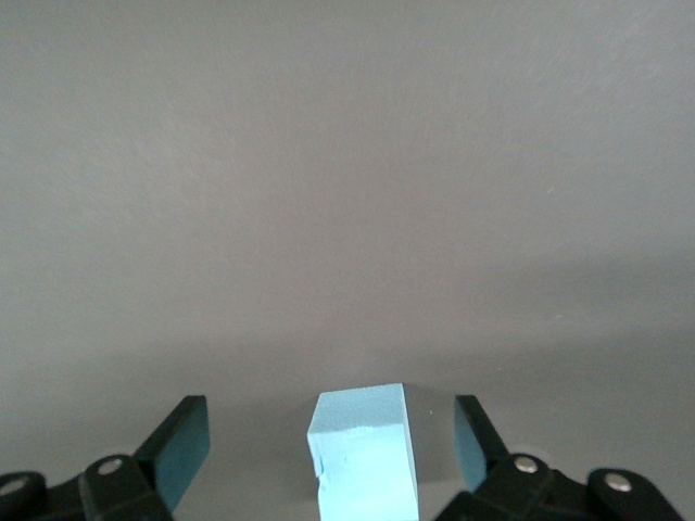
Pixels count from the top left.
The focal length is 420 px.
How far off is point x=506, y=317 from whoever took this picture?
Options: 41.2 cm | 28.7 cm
28.7 cm
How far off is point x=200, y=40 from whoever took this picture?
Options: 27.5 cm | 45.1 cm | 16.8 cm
27.5 cm
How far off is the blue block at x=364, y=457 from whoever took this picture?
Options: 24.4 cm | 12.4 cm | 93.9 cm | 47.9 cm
24.4 cm
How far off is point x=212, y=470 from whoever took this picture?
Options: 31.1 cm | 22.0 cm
31.1 cm
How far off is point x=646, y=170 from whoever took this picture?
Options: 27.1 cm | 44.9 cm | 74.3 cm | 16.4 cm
27.1 cm
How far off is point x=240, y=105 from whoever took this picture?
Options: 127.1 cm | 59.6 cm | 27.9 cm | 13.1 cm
27.9 cm
